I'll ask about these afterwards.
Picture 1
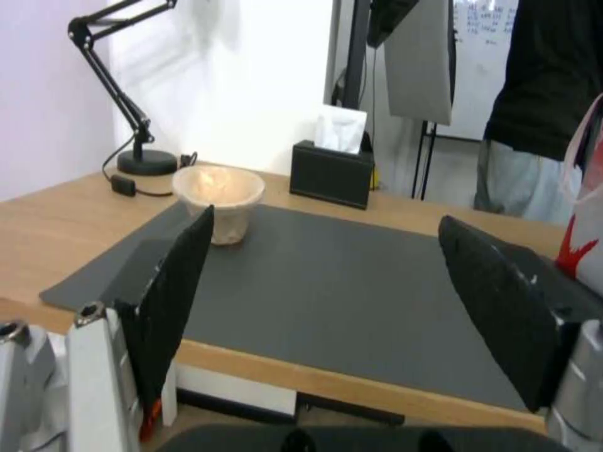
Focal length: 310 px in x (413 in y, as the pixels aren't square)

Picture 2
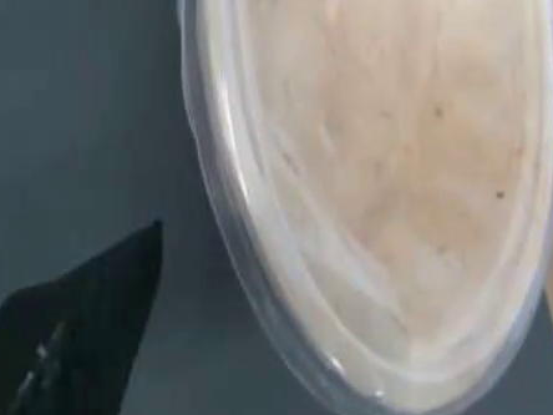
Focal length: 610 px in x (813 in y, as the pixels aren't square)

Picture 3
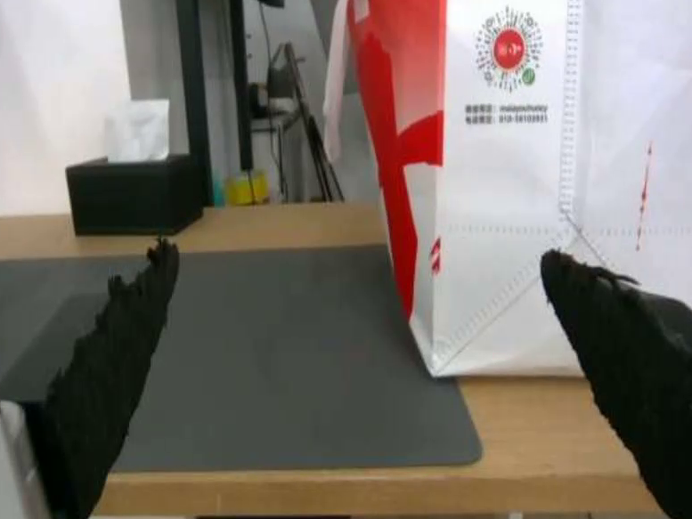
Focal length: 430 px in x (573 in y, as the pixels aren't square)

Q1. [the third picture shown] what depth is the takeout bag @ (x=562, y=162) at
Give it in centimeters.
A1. 33.2

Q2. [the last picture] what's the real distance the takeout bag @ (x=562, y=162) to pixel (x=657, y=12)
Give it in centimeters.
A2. 9.5

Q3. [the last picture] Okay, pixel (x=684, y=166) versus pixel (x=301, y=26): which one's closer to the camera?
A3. pixel (x=684, y=166)

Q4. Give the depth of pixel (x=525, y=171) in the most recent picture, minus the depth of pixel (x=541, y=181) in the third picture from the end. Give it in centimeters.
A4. -84.5

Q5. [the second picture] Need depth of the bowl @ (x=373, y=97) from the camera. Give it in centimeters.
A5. 22.8

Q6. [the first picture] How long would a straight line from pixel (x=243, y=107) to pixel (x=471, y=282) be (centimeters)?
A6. 89.7

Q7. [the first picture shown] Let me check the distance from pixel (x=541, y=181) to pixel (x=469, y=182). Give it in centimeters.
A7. 181.0

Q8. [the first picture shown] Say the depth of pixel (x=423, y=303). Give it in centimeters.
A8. 43.8

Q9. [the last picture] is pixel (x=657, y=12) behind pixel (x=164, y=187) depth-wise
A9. No

